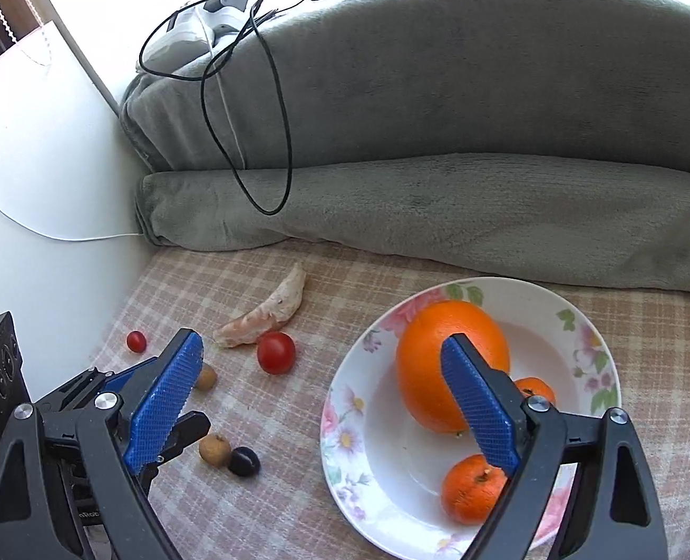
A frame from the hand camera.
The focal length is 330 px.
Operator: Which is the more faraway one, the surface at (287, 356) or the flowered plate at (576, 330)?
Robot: surface at (287, 356)
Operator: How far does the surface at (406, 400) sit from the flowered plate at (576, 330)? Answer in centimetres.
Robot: 11.4
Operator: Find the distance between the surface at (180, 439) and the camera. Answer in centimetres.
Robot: 15.5
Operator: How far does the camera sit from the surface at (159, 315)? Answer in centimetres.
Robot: 34.9
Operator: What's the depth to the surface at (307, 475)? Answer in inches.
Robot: 7.8
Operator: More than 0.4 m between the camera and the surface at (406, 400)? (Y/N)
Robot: N
